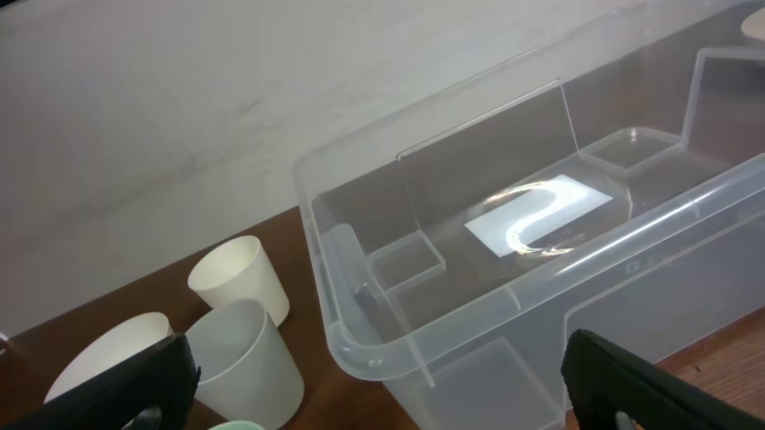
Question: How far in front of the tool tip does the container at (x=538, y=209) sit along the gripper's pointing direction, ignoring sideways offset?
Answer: 28 centimetres ahead.

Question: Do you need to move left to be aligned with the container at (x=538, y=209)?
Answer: no

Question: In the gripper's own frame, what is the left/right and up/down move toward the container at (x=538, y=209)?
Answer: Go 16 centimetres to the right and 9 centimetres down.

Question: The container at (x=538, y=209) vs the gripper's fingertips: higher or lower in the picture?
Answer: In the picture, the container at (x=538, y=209) appears higher than the gripper's fingertips.

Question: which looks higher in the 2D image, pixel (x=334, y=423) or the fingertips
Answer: In the 2D image, the fingertips appear higher than pixel (x=334, y=423).

